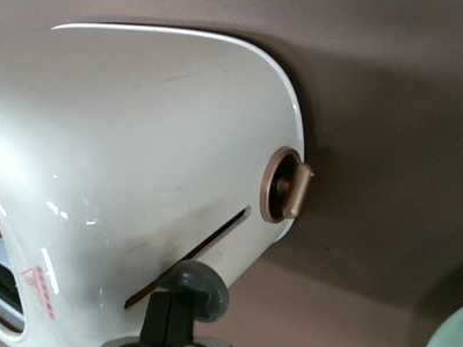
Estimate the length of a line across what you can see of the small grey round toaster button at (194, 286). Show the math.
Actual span ≈ 2.3 cm
Edges: (172, 269), (225, 311)
Span in pixels = √((225 − 172)² + (311 − 269)²) = 68 px
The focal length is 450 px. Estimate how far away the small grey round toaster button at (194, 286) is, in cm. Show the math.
Distance from the camera = focal length × actual span ÷ span in pixels = 450 × 2.3 ÷ 68 = 15.2 cm
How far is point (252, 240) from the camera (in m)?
0.221
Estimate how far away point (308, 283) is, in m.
0.298
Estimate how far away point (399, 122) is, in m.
0.224
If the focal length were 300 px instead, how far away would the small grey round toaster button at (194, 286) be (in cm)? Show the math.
Distance from the camera = focal length × actual span ÷ span in pixels = 300 × 2.3 ÷ 68 = 10.1 cm
